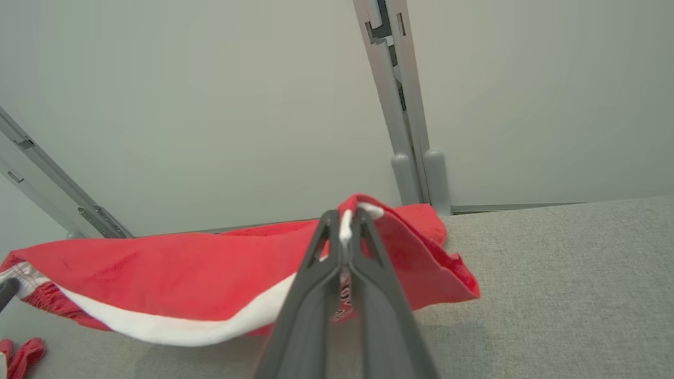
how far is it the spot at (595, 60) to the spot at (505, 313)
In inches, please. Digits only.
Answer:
18.5
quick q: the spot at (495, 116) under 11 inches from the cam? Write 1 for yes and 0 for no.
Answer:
0
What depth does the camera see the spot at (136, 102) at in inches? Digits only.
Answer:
29.2
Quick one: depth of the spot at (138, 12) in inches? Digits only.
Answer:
23.7
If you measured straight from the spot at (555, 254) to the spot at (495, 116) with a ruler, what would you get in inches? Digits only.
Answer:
14.7
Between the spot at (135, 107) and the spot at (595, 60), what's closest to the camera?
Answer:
spot at (595, 60)
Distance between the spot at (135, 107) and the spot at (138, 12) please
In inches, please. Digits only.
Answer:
9.0
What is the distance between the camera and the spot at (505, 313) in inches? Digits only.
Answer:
10.0
